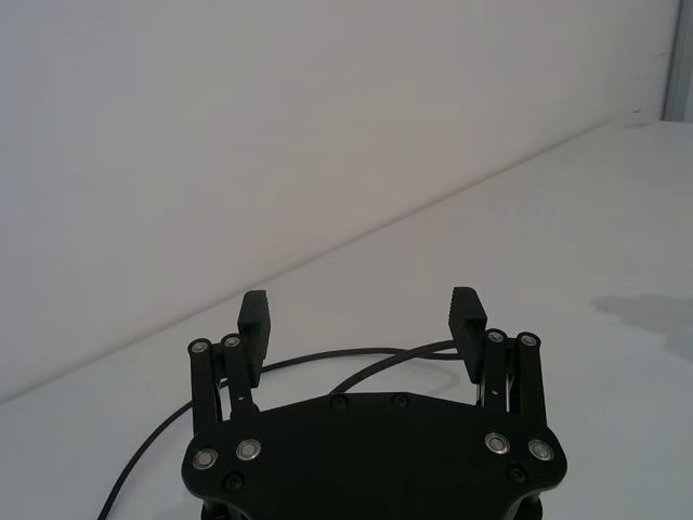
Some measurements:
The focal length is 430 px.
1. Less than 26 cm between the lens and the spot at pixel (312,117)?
no
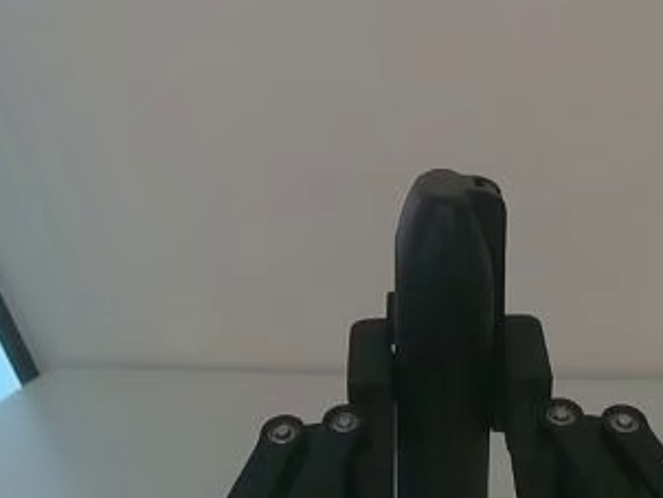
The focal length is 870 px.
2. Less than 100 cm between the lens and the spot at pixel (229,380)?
yes
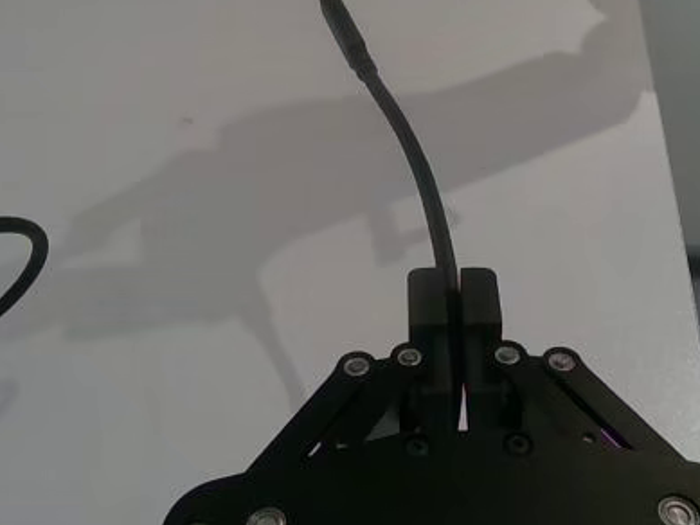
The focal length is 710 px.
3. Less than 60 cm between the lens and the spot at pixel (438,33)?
yes
